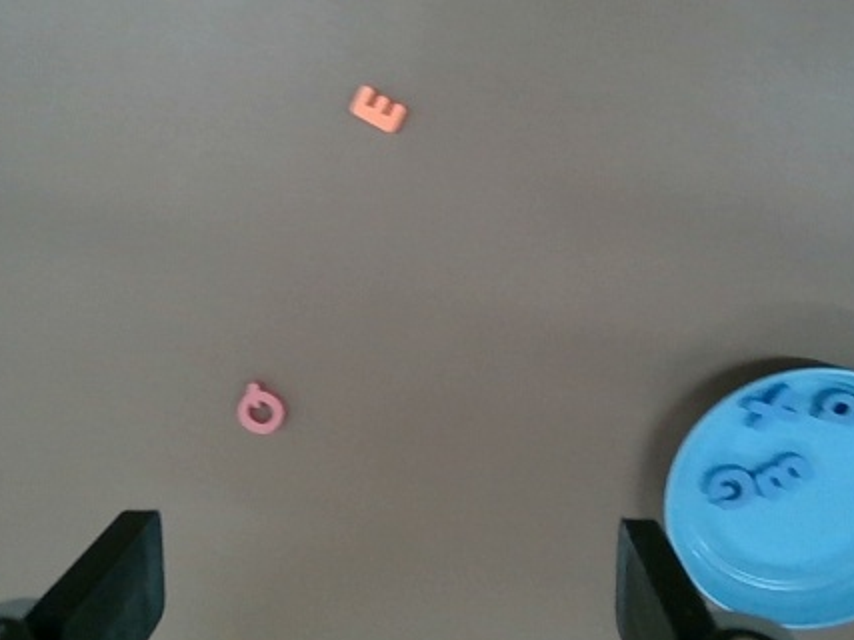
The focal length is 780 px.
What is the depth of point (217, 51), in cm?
51.3
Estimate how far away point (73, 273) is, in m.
0.549
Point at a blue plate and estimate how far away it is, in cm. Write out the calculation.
Pixel: (815, 485)
Edge pixels: (812, 369), (812, 627)
Apparent size = 627 - 369 = 258 px
Physical size ≈ 19.0 cm
Distance = focal length * physical size / apparent size = 780 * 19.0 / 258 = 57.4 cm
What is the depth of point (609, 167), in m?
0.517
